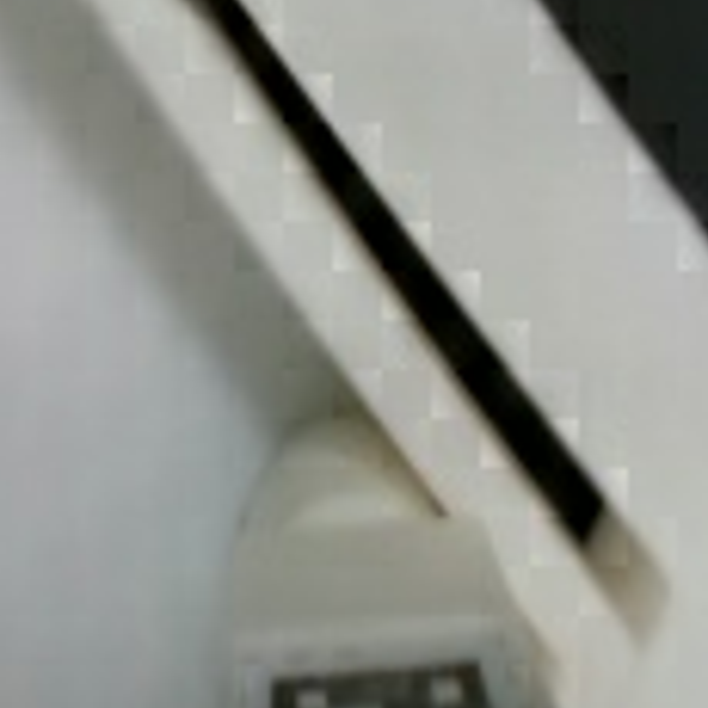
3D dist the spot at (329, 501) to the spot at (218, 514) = 2.8 centimeters
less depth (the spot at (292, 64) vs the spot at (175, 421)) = the spot at (292, 64)
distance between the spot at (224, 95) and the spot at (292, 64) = 0.8 centimeters
